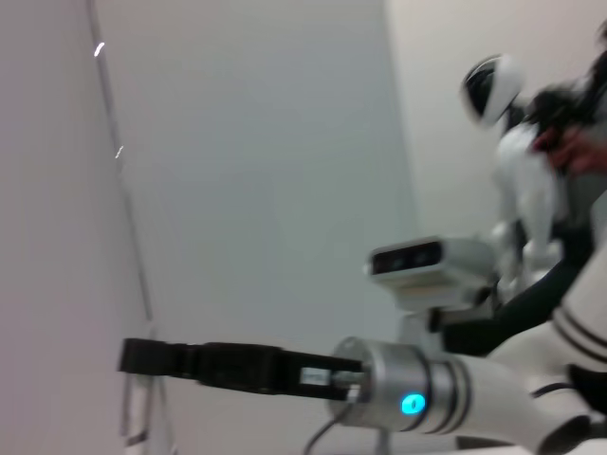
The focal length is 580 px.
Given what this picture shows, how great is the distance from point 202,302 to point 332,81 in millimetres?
360

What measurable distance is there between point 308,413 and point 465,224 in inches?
75.21

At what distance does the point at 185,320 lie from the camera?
840mm

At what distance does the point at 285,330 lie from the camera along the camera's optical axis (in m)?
0.82

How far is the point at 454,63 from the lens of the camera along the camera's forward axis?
8.310 ft

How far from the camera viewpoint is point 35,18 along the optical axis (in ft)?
2.37

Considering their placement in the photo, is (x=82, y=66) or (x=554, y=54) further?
(x=554, y=54)

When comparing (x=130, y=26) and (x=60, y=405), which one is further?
(x=130, y=26)

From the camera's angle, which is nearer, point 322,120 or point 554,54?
point 322,120

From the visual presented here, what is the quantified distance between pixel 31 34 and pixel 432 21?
214.3 centimetres

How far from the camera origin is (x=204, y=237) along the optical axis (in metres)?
0.82

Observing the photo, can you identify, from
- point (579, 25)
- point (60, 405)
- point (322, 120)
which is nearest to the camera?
point (60, 405)

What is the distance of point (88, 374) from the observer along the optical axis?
2.359 feet

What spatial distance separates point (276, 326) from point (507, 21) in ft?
7.08

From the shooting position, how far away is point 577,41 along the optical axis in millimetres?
2438

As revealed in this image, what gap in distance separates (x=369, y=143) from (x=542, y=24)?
81.05 inches

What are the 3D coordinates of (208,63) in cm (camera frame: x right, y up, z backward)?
(-12.3, 23.0, -80.3)

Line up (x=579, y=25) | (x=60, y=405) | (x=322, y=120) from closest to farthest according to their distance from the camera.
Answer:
(x=60, y=405), (x=322, y=120), (x=579, y=25)

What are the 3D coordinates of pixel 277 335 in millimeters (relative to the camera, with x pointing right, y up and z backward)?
(-28, -150, -822)

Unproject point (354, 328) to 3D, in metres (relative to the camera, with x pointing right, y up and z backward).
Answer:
(0.080, -0.138, -0.806)

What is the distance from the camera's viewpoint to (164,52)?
810 mm

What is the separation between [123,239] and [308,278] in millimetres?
274

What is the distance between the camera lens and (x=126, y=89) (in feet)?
2.70
